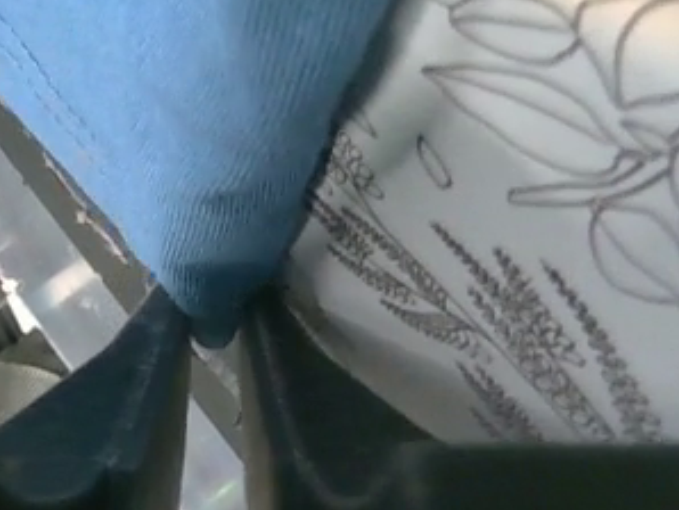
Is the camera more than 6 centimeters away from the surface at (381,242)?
Yes.
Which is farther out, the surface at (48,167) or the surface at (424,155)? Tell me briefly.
That would be the surface at (48,167).
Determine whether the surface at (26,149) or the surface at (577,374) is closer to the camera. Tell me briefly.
Closer: the surface at (577,374)
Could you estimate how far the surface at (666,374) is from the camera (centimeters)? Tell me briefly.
The depth is 7.6 centimeters.
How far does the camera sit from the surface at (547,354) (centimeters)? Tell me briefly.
The depth is 8.8 centimeters.
